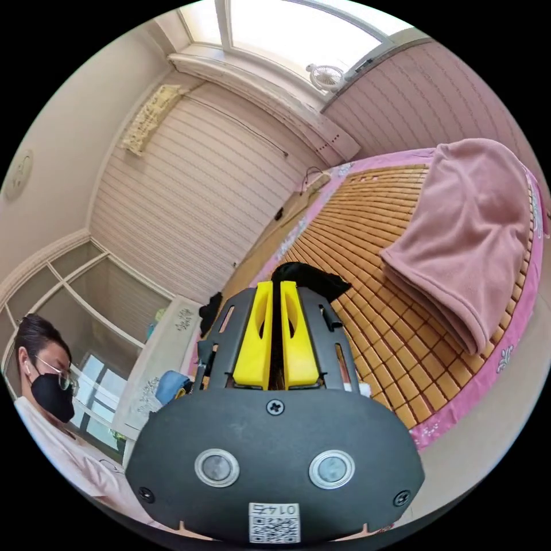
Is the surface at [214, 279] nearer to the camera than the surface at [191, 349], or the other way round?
the surface at [191, 349]

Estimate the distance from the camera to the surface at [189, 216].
approximately 1.50 m

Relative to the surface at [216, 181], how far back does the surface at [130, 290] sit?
approximately 0.32 m

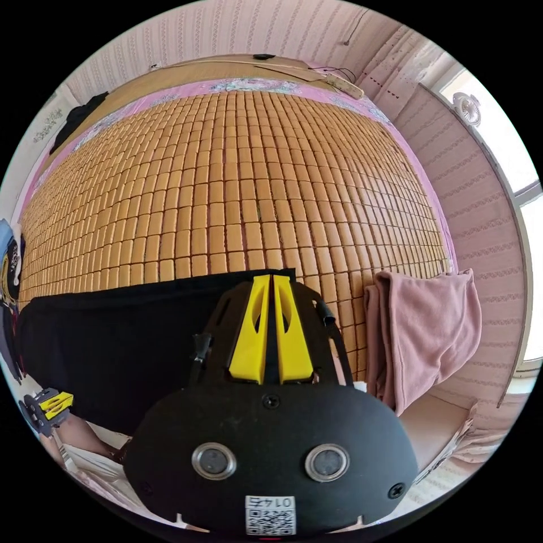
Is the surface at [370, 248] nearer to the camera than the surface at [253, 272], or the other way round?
the surface at [253, 272]

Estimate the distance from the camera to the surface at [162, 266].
approximately 0.16 m

